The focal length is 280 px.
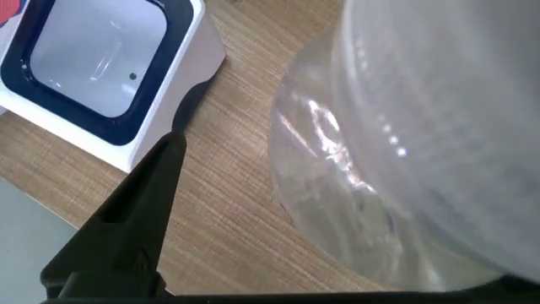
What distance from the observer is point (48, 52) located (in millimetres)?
156

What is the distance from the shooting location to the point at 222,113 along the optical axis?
0.219m

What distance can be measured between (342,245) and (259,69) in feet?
0.505

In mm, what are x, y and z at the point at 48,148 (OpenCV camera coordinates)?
(-169, -2, 209)

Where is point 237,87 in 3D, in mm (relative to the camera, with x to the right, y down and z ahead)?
(-25, -51, 222)

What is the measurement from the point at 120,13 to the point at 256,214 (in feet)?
0.520

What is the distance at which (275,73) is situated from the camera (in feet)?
0.738

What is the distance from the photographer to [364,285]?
0.208 m

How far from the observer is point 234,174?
0.214 m

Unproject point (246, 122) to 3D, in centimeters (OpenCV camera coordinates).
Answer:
(-1.8, -2.3, 21.9)

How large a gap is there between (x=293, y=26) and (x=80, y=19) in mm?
151

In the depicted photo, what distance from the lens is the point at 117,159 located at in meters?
0.155

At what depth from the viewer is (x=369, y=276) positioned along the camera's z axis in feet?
0.687

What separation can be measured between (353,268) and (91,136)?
20.0cm

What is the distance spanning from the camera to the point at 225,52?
215 mm

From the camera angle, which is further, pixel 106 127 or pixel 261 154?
pixel 261 154

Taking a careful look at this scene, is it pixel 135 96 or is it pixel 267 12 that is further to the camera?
pixel 267 12

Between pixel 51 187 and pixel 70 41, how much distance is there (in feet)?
0.376

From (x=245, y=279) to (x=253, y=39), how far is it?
19.0 centimetres

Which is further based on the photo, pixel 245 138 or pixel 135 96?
pixel 245 138

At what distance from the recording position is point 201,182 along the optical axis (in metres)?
0.212
